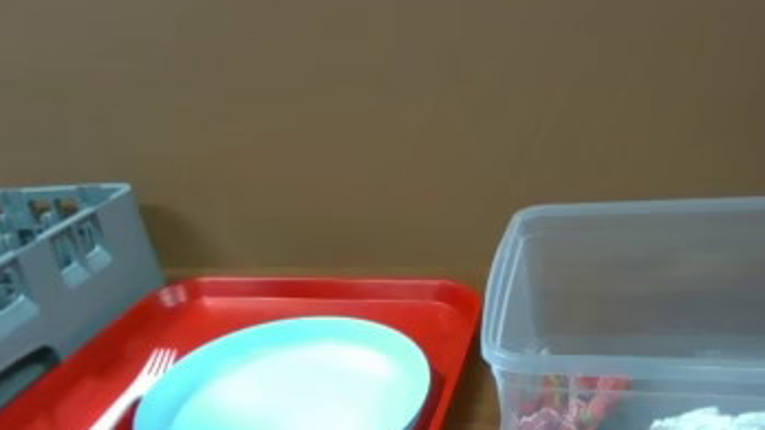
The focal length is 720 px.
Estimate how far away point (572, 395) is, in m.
0.298
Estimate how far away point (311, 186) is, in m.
0.628
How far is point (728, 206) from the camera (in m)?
0.402
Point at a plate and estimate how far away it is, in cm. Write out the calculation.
Position in the image: (283, 411)
Endpoints: (139, 409), (419, 409)
Apparent size = 419 - 139 = 280 px
True size ≈ 17.8 cm
Distance from the camera = focal length * true size / apparent size = 720 * 17.8 / 280 = 45.8 cm
